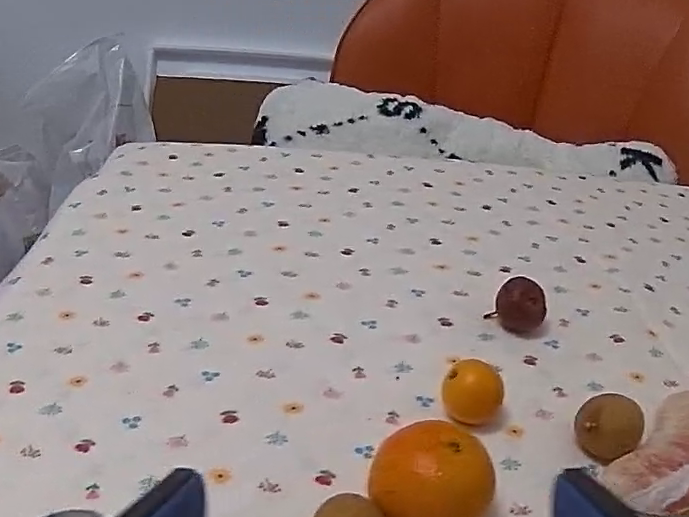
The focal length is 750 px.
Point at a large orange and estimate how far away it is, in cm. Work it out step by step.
Position in the image: (431, 478)
Opposite edges: (384, 514), (483, 447)
Span in pixels = sqrt((483 - 384)^2 + (514 - 447)^2) = 120 px
True span ≈ 3.8 cm
Distance = focal length * true span / span in pixels = 750 * 3.8 / 120 = 23.8 cm
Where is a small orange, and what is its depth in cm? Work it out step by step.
Position in the image: (470, 393)
Opposite edges: (442, 382), (502, 402)
Span in pixels = sqrt((502 - 442)^2 + (402 - 382)^2) = 63 px
True span ≈ 2.4 cm
Distance = focal length * true span / span in pixels = 750 * 2.4 / 63 = 28.6 cm
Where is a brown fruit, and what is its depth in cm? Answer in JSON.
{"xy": [609, 424], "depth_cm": 27.2}
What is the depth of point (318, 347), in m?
0.322
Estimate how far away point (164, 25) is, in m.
1.569
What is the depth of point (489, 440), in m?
0.284
